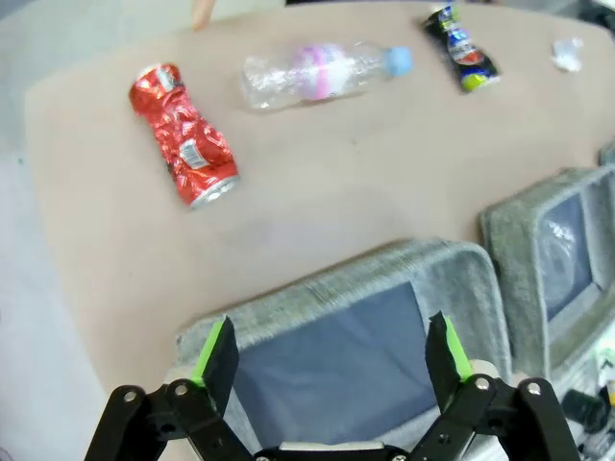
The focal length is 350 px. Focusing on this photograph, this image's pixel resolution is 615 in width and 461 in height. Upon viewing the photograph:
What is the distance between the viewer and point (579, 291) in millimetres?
435

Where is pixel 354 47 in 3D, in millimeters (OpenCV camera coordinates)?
(41, -179, 298)

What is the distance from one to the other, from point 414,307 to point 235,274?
18.6 cm

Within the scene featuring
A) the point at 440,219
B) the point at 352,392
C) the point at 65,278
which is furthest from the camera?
the point at 440,219

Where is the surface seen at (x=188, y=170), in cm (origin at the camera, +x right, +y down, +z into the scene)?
(-9.7, -5.1, 26.1)

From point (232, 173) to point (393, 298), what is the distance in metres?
0.199

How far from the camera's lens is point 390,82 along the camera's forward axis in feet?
1.177

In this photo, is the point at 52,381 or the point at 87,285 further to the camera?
the point at 52,381

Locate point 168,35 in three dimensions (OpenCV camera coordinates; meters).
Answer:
(-0.147, -0.206, 0.296)

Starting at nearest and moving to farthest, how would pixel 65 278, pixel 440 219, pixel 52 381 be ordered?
pixel 65 278 < pixel 440 219 < pixel 52 381

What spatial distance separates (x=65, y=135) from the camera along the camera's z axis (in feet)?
0.883

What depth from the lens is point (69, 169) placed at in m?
0.270

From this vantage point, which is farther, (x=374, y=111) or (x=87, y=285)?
(x=374, y=111)

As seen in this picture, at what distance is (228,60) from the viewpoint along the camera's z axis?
0.313 metres

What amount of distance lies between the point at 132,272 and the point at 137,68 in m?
0.199

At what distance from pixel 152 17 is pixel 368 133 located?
1.229 metres

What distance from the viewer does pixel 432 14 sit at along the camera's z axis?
1.135 feet

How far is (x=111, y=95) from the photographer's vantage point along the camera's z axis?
0.281 meters

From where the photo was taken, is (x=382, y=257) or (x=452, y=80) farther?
(x=452, y=80)

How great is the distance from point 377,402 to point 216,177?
0.910 feet

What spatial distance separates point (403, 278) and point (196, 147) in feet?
0.634

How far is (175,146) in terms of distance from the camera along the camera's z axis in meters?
0.266

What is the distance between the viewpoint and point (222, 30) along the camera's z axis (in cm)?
31.1
